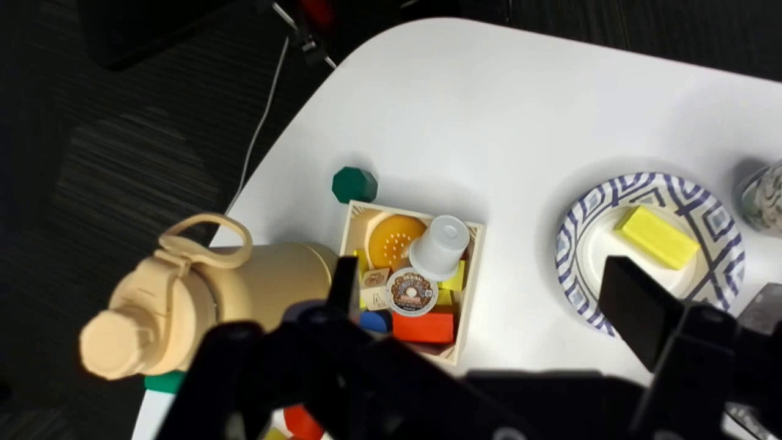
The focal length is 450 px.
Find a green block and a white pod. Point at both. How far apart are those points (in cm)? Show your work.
Green block: pixel (354, 185), depth ~ 44.9 cm
White pod: pixel (441, 245), depth ~ 39.2 cm
Difference in the image plane ~ 9.9 cm
Depth difference = 44.9 - 39.2 = 5.7 cm
Total distance = sqrt(difference in the image plane**2 + depth difference**2) = sqrt(9.9**2 + 5.7**2) = 11.4 cm
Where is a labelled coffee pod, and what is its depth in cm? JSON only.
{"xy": [411, 293], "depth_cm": 42.4}
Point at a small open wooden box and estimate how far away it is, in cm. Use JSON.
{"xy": [469, 293], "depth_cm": 43.0}
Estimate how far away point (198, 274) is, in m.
0.289
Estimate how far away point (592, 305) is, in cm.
41.7
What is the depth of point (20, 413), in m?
1.555
